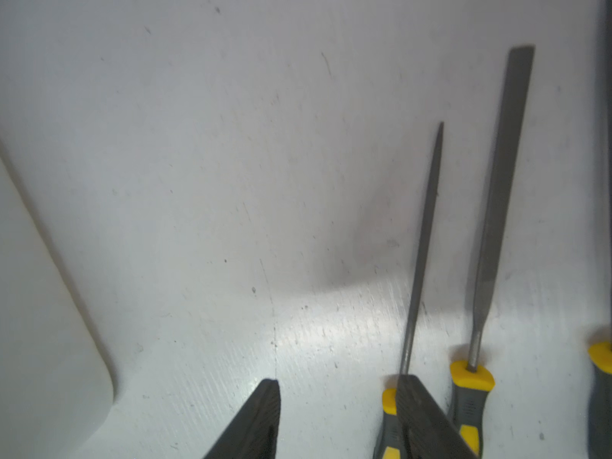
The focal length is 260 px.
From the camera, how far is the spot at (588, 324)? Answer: 9.7 cm
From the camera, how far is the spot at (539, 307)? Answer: 10.0 cm
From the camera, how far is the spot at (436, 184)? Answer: 10.0 cm
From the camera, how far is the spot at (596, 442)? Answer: 10.2 cm
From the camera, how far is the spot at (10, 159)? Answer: 15.0 cm
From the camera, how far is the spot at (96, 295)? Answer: 15.8 cm
